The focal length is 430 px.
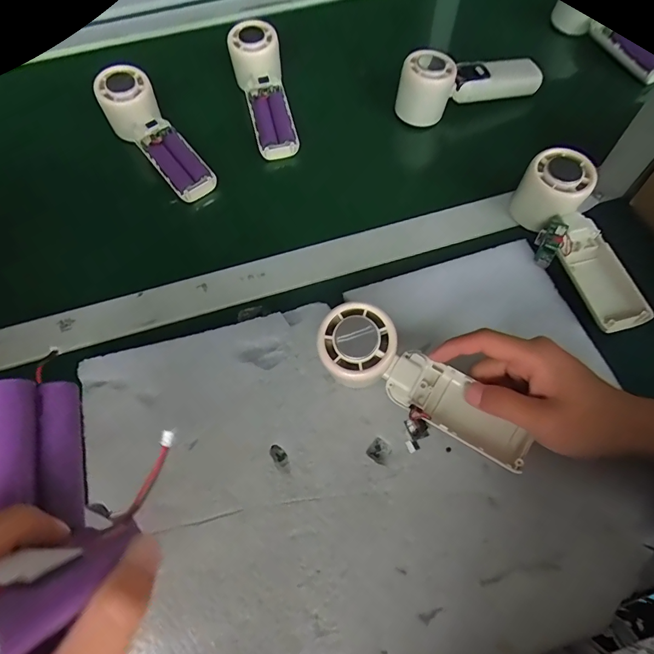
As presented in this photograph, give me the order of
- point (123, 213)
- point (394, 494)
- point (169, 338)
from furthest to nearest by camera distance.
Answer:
point (123, 213)
point (169, 338)
point (394, 494)

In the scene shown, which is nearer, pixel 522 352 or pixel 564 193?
pixel 522 352

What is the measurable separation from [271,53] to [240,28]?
4.8 cm

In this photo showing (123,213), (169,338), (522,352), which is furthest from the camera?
(123,213)

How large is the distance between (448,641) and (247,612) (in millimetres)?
127

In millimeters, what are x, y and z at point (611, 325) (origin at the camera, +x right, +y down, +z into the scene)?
(226, -2, 339)

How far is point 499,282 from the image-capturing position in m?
0.382

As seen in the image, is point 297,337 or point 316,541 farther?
point 297,337

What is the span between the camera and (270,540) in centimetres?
29.3

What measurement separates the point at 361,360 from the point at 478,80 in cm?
36.9

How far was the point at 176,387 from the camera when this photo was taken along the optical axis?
0.340 m

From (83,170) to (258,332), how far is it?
417 mm

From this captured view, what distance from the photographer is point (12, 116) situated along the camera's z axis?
55.5 centimetres

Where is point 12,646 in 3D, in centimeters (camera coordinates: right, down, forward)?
(-9.7, 9.8, 13.1)

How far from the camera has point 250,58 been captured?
1.552 ft

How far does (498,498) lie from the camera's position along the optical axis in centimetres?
29.8

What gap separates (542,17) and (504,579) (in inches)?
25.72

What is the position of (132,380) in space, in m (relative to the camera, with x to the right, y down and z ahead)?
(-0.155, 0.043, 0.341)

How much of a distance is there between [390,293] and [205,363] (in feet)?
0.547

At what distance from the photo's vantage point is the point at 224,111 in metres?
0.515

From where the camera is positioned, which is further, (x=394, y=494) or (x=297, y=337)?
(x=297, y=337)

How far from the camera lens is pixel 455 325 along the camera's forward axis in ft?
1.203

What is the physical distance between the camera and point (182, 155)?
0.446 meters
